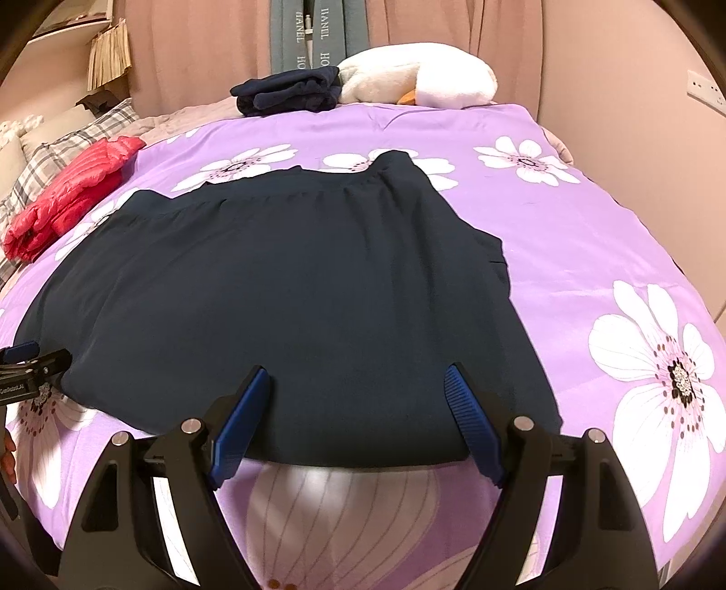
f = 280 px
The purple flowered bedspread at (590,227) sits 27.2 cm from the camera.
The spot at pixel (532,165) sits 44.6 cm from the camera.
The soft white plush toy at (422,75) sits 53.8 cm from the camera.
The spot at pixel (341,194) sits 27.1 cm from the camera.
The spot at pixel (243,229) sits 23.6 cm from the camera.
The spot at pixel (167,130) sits 83.4 cm from the camera.
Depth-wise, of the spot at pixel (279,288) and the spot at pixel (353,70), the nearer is the spot at pixel (279,288).
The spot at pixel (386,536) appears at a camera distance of 9.2 cm.
